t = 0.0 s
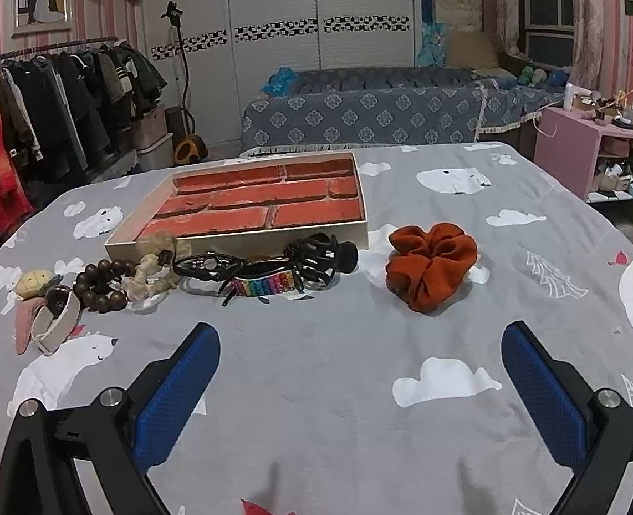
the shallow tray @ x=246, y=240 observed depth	36.5 centimetres
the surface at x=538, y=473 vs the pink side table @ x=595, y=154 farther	the pink side table @ x=595, y=154
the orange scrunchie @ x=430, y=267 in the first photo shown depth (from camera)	27.0 centimetres
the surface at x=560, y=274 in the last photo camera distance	27.9 centimetres
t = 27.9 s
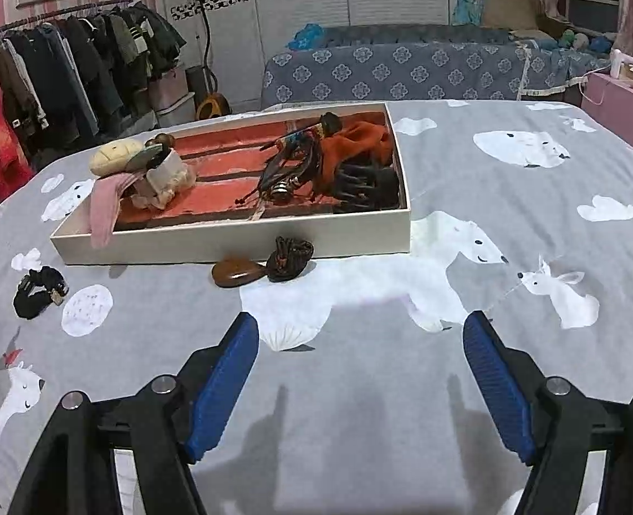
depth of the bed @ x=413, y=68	133.0 centimetres
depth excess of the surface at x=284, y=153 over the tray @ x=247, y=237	8.8 centimetres
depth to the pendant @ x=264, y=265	23.9 centimetres
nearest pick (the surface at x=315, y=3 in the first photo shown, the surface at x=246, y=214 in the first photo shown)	the surface at x=246, y=214 in the first photo shown
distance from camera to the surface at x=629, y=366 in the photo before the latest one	17.3 centimetres
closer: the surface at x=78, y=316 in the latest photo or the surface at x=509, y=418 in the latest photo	the surface at x=509, y=418 in the latest photo
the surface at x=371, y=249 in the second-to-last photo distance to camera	36.3 centimetres
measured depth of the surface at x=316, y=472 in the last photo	12.7 centimetres
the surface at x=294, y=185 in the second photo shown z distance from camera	28.1 centimetres
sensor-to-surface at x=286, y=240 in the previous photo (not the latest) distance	36.3 centimetres
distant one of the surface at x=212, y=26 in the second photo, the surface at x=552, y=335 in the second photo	the surface at x=212, y=26 in the second photo
